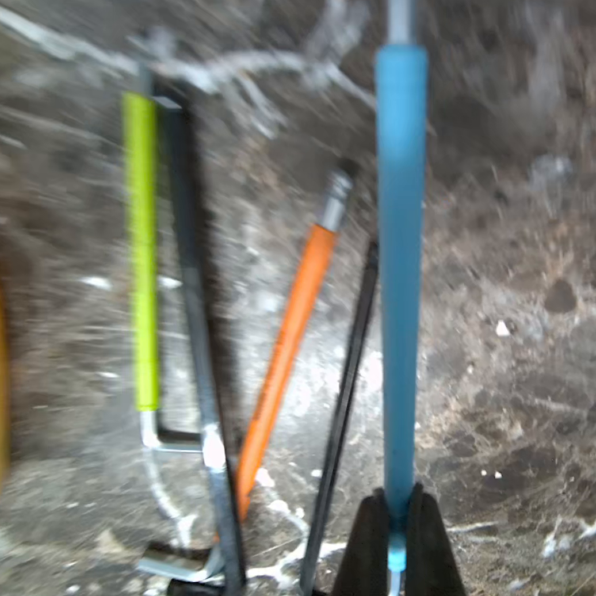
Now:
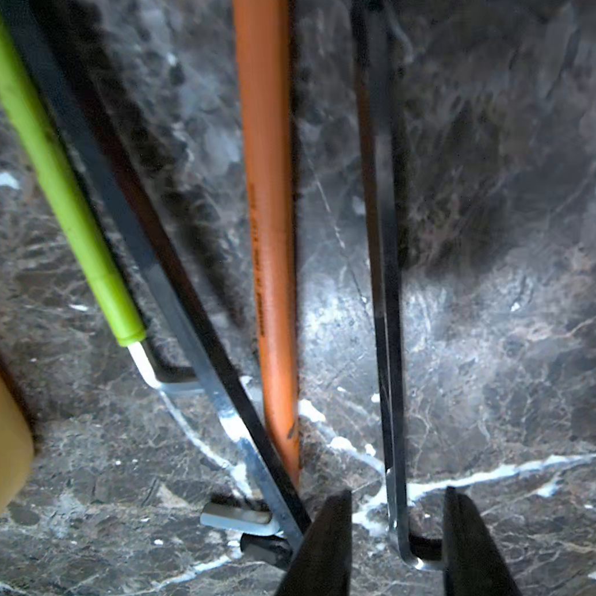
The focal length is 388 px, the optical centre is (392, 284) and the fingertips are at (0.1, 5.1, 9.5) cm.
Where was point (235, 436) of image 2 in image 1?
[196, 491]
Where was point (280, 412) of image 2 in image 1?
[248, 476]
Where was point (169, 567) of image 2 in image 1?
out of view
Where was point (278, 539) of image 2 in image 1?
[203, 586]
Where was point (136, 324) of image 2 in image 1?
[154, 396]
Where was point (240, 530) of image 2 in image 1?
[171, 575]
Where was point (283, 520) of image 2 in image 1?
[228, 562]
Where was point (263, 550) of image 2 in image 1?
out of view
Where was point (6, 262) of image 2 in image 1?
[63, 332]
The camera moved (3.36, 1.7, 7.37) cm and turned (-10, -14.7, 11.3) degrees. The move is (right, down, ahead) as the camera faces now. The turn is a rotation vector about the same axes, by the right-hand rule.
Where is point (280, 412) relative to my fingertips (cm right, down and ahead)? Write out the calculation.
In image 1: (248, 476)
Lens distortion: small
Without the rotation = (248, 476) rotated by (10, 14.7, -11.3) degrees = (388, 403)
Disparity in x = 388 - 280 = 108 px
Pixels from centre = 388 - 392 = -4 px
Depth = (focal length * move right - pixels from centre * move ahead) / disparity = (388 * 3.36 - (-4) * 7.37) / 108 = (1303.68 - (-29.48)) / 108 = 1333.16 / 108 = 12.3 cm
Right of the camera ~ -3.5 cm
Down from the camera ~ 3.8 cm
Offset = (right, down, depth) - fingertips = (-3.5, 3.8, 12.3) - (0.1, 5.1, 9.5) = (-3.6, -1.3, 2.8) cm
Between the fingers? no
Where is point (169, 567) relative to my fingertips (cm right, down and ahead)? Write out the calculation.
In image 1: out of view, so can't triangulate
Depth by eye ~ 19.9 cm
Right of the camera ~ -11.5 cm
Down from the camera ~ 13.6 cm
Offset = (right, down, depth) - fingertips = (-11.5, 13.6, 19.9) - (0.1, 5.1, 9.5) = (-11.6, 8.5, 10.4) cm
Between the fingers? no
